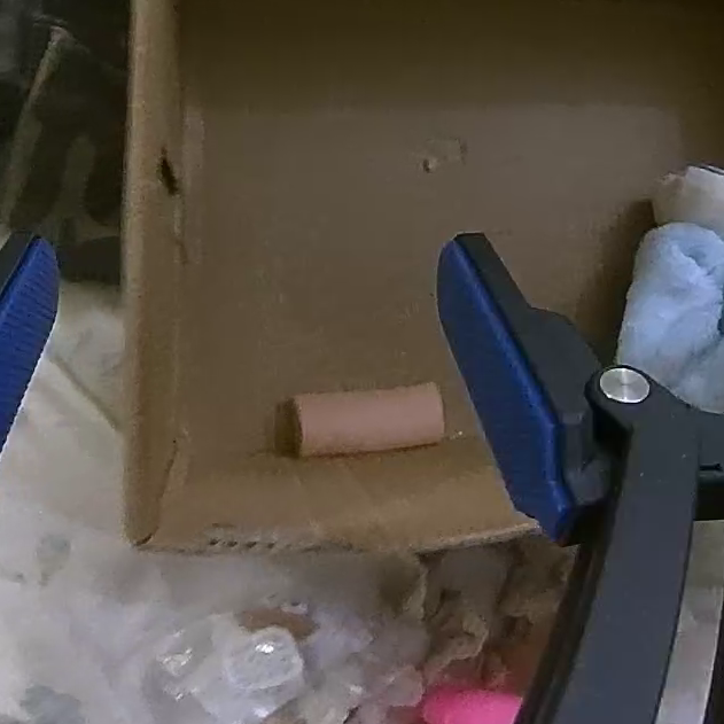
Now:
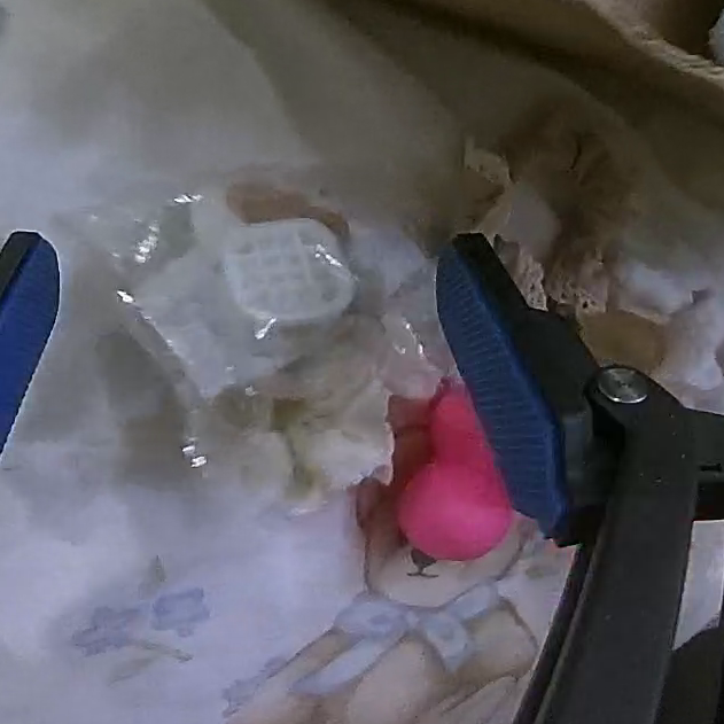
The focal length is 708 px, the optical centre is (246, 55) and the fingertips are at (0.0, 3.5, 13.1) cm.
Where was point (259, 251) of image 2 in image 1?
[244, 652]
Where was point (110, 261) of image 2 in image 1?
[167, 668]
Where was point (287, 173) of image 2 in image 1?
[272, 592]
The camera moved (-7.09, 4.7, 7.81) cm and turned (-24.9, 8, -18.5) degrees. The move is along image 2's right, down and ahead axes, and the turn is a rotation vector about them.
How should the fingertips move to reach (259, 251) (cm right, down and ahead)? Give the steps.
Match in image 1: (244, 652)
Lens distortion: too large to triangulate
Depth ~ 12.6 cm
Right of the camera = (x - centre x) * depth / focal length = (259 - 246) * 12.6 / 708 = 0.2 cm
Down from the camera = (y - centre y) * depth / focal length = (251 - 55) * 12.6 / 708 = 3.5 cm
From the fingertips = (right, down, depth) - fingertips = (0.2, 3.5, 12.6) - (0.0, 3.5, 13.1) = (0.2, 0.0, -0.5) cm
Between the fingers? yes
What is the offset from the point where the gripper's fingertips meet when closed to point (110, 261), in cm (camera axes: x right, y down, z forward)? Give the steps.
Match in image 1: (167, 668)
Lens distortion: too large to triangulate
Depth ~ 13.9 cm
Right of the camera ~ -2.8 cm
Down from the camera ~ 4.2 cm
From the fingertips = (right, down, depth) - fingertips = (-2.8, 4.2, 13.9) - (0.0, 3.5, 13.1) = (-2.8, 0.7, 0.8) cm
Between the fingers? maybe
